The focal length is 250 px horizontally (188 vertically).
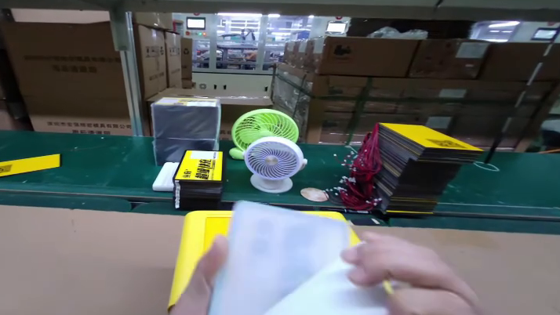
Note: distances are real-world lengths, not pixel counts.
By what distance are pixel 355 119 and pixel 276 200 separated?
2.246ft

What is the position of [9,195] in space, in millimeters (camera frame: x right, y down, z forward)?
(-701, 143, 546)

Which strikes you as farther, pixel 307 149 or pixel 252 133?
pixel 307 149

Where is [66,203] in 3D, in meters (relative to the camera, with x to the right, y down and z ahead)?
(-0.529, 0.159, 0.557)

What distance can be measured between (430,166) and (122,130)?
1.121 meters

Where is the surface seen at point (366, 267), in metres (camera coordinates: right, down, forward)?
(0.046, 0.080, 0.174)

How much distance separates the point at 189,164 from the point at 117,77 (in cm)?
67.8

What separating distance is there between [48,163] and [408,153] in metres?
1.026

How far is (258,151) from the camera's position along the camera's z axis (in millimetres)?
649

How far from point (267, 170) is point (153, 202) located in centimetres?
31.5

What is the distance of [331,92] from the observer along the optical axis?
1.045m

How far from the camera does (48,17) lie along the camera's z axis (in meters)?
0.673

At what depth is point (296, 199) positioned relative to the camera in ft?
2.303

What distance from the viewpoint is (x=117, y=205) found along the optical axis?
589mm

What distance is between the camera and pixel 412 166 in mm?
612

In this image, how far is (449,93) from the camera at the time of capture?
116.4 centimetres

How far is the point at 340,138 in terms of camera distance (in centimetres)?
120.4

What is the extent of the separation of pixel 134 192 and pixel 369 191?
62.4cm

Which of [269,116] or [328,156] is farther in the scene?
[328,156]

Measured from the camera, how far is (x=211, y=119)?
26.89 inches
